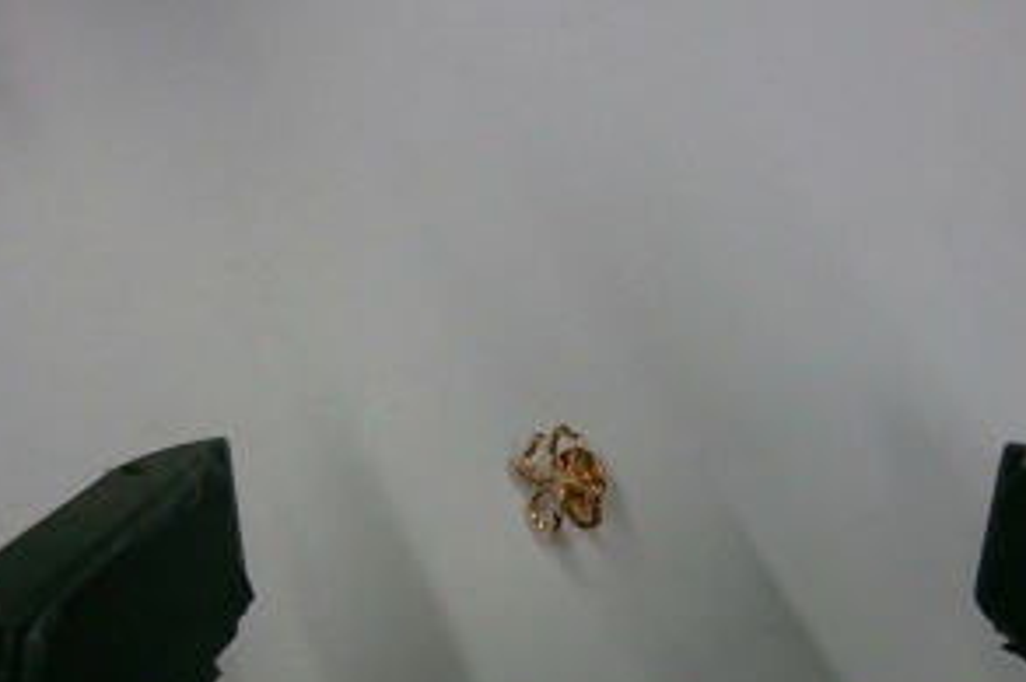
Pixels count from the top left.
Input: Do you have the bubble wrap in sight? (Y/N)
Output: N
